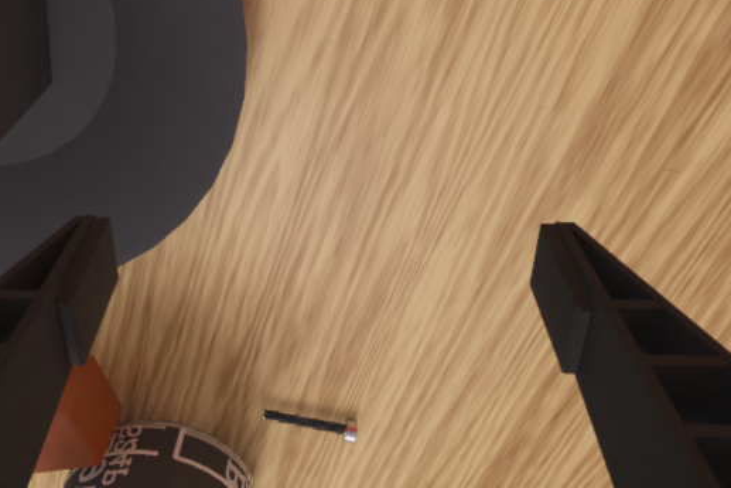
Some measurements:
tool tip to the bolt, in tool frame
Left 2 millimetres, down 129 millimetres, forward 79 millimetres.

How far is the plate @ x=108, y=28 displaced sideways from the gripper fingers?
Left 53 millimetres.

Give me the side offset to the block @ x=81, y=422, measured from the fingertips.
Left 74 millimetres.

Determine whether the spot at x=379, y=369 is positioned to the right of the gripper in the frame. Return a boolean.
True

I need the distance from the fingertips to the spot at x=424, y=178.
91 millimetres.

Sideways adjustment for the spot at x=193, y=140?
Left 32 millimetres.

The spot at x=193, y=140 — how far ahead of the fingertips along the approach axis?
68 millimetres.

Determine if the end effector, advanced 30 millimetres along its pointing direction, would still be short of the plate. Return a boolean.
True

